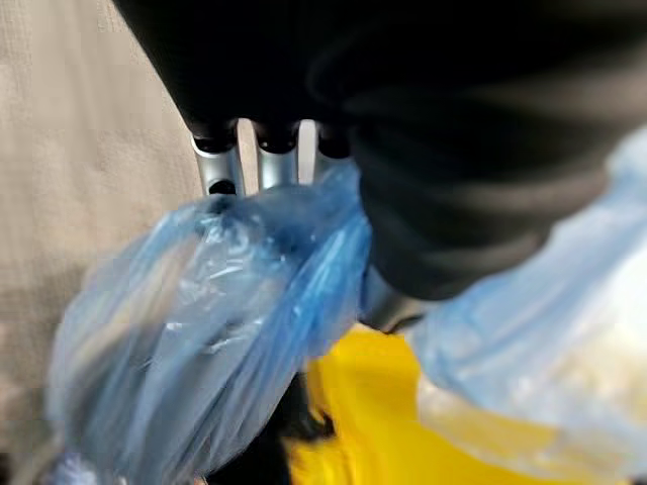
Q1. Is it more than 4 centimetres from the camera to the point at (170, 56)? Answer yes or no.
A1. yes

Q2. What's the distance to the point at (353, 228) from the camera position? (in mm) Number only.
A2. 106

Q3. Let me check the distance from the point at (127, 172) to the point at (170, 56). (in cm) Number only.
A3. 56

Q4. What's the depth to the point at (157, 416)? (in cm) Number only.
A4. 8

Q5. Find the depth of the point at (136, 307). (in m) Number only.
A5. 0.09

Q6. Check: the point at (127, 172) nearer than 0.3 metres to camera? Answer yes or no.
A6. no

